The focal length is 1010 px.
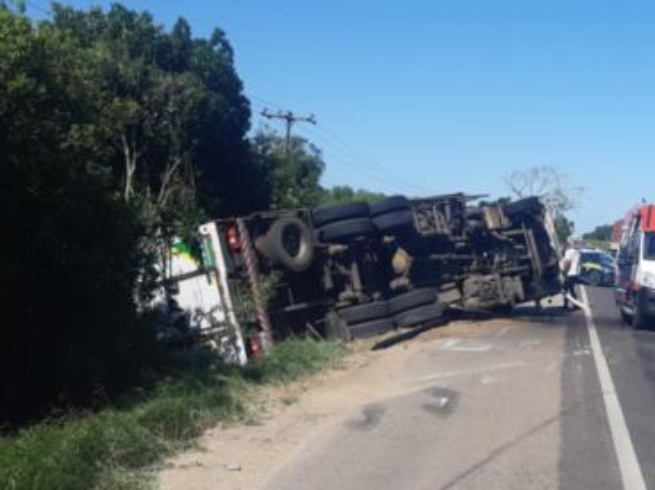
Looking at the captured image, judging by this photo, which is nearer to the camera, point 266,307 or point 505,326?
point 266,307

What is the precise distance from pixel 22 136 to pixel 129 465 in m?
3.37

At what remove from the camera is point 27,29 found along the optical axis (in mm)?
10152

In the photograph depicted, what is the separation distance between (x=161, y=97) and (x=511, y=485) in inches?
908

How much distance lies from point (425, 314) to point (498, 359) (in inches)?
119

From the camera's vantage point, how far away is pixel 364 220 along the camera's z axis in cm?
1785

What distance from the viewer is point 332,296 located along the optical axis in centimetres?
1784

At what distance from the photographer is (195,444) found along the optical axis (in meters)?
9.37

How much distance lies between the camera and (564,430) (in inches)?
383

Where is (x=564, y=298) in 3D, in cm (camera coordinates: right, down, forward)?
(590, 134, 2454)

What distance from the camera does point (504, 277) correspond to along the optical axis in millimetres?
21183

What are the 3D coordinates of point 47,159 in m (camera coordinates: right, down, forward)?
(-2.66, -0.82, 10.15)

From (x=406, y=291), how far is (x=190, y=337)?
5.24 m

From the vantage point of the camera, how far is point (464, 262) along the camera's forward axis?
68.1 ft

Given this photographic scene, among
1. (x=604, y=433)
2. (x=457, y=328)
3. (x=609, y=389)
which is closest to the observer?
(x=604, y=433)

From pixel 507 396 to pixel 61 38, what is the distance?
6.41 meters

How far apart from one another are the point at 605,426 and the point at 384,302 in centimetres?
839

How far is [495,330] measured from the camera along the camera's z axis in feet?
66.4

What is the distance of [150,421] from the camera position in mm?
9582

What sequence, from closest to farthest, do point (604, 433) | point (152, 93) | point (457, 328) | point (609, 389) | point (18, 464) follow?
point (18, 464) → point (604, 433) → point (609, 389) → point (457, 328) → point (152, 93)

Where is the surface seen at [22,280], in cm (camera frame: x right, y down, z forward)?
(-289, 34, 1016)

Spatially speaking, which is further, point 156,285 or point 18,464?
point 156,285

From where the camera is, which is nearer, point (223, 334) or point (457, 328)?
point (223, 334)
